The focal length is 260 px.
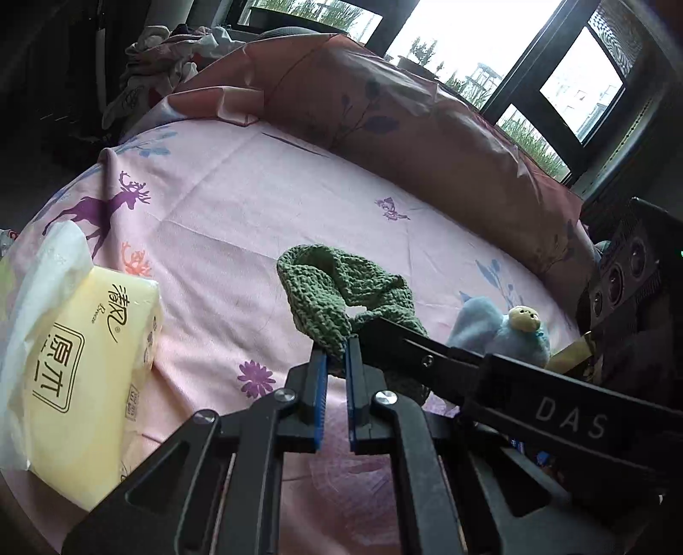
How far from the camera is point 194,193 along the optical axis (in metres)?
0.204

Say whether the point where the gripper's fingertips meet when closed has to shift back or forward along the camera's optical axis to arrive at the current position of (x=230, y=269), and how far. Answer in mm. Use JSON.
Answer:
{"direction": "forward", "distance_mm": 52}

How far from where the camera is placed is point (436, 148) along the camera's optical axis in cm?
40.6

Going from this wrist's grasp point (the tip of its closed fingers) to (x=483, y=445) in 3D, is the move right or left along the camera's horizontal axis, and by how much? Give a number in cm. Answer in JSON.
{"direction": "right", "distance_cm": 4.1}

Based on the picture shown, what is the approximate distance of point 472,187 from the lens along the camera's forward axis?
0.436 meters

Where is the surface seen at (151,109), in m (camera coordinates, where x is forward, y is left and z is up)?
(0.244, 0.279, 0.250)

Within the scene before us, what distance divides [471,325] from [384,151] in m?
0.343

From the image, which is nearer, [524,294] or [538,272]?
[524,294]

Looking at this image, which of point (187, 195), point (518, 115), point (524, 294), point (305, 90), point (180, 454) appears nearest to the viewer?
point (180, 454)

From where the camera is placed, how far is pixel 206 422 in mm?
62

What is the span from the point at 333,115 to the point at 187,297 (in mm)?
394

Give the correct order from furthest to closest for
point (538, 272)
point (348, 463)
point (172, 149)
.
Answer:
1. point (538, 272)
2. point (172, 149)
3. point (348, 463)

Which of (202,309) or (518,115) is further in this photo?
(518,115)

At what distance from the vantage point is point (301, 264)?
134 mm

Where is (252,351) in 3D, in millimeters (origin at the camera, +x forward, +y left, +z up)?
(156, 57, -46)

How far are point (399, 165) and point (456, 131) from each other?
0.137 meters

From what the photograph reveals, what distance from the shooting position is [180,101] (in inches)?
10.26

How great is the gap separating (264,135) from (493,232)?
1.537 ft

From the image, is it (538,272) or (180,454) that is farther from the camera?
(538,272)

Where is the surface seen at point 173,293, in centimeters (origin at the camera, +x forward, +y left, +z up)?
(15.0, 11.4, -0.9)

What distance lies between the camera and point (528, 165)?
1.508 feet

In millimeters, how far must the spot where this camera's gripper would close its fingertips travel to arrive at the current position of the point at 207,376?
82

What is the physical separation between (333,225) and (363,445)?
9.02 inches

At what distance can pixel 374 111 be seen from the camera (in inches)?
15.07

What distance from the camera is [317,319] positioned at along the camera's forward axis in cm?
10.8

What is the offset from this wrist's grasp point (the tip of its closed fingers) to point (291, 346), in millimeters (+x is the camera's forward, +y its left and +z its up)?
(41, 34, -10)

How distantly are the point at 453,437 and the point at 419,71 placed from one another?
126.9cm
